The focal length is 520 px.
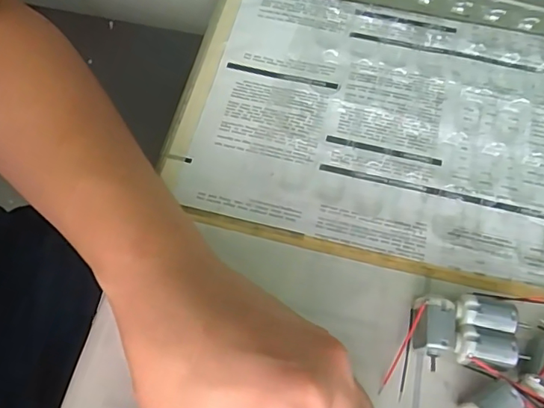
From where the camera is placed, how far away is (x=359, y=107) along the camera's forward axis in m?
0.32

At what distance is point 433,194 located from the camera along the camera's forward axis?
11.74 inches

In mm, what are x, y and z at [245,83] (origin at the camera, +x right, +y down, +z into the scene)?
(-17, -76, 328)

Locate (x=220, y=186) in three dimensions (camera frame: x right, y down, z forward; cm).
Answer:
(-2.9, -1.0, 29.3)

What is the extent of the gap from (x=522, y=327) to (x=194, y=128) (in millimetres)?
208

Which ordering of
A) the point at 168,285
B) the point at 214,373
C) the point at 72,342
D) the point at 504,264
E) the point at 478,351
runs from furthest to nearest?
the point at 72,342 → the point at 504,264 → the point at 478,351 → the point at 168,285 → the point at 214,373

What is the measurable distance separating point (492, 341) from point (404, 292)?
4.6 centimetres

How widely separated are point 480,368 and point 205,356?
142 millimetres

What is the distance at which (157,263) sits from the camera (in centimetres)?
20.9

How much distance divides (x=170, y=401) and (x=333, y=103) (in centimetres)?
20.2

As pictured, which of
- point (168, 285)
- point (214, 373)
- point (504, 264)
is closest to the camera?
point (214, 373)

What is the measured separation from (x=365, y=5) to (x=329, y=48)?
46 millimetres

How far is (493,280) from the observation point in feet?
0.90

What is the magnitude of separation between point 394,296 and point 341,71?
14.6cm

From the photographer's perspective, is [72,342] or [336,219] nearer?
[336,219]

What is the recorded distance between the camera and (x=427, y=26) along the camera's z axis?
0.35 meters

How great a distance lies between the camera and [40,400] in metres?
0.36

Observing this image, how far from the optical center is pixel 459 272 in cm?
27.6

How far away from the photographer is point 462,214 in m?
0.29

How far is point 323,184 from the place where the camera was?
298 millimetres

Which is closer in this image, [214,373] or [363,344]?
[214,373]

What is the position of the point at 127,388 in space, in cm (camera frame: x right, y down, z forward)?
(-6.8, 8.7, 24.3)
